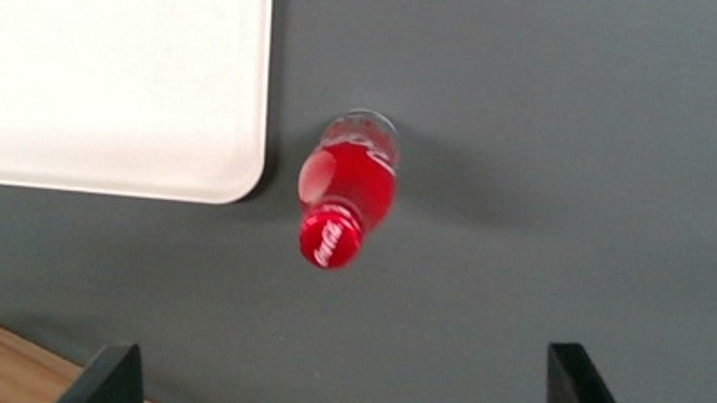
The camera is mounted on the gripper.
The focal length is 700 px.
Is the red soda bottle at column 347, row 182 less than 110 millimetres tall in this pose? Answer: No.
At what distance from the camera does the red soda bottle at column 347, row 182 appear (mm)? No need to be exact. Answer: Approximately 334 millimetres.
